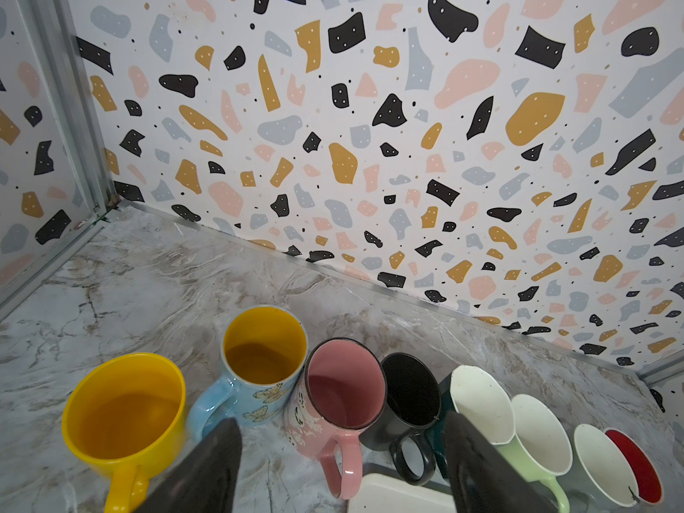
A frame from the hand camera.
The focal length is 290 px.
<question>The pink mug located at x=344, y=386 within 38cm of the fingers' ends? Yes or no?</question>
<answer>yes</answer>
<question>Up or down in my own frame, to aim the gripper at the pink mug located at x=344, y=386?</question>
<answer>down</answer>
